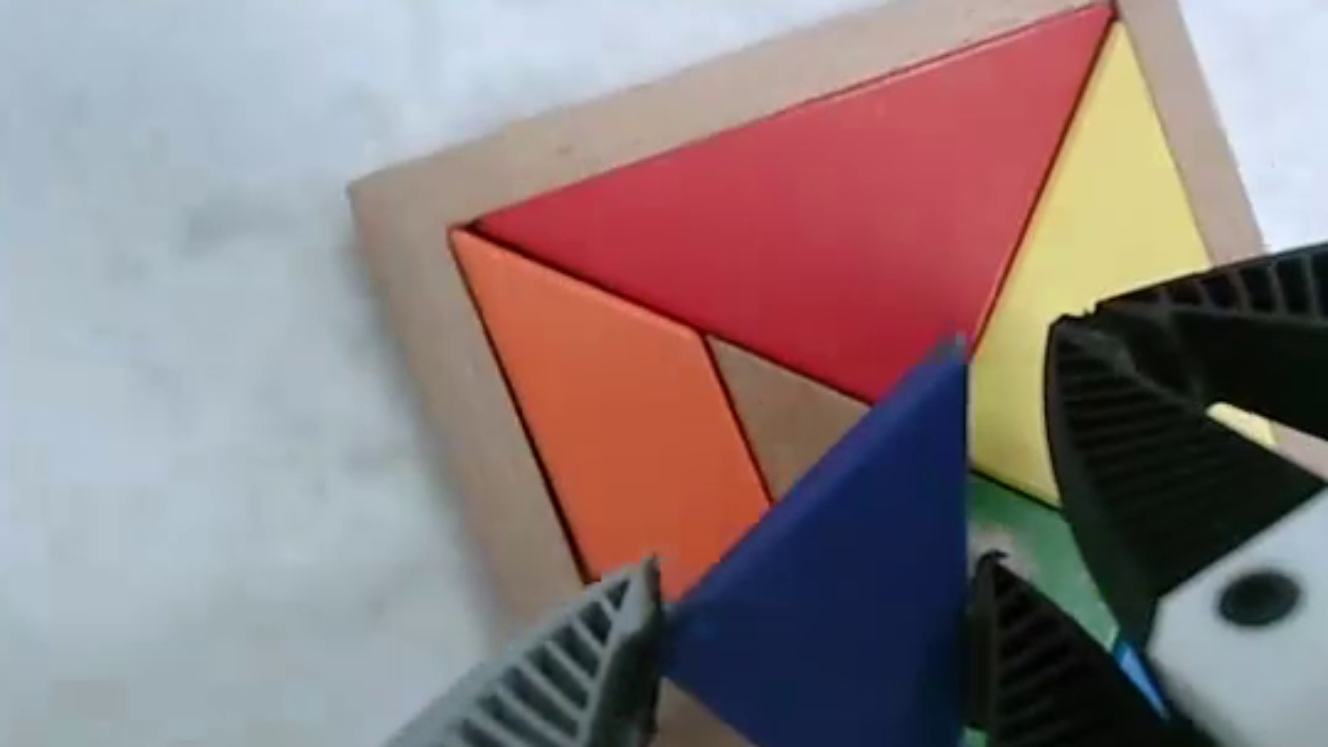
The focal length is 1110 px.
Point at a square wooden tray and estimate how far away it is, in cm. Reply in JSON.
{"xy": [713, 97], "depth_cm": 15.5}
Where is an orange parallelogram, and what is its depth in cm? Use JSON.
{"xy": [609, 408], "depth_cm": 15.0}
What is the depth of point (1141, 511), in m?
0.103
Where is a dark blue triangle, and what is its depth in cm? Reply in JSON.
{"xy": [836, 627], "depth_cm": 11.9}
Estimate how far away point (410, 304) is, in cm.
14.8
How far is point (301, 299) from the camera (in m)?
0.150
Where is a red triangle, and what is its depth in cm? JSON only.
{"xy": [836, 232], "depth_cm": 15.6}
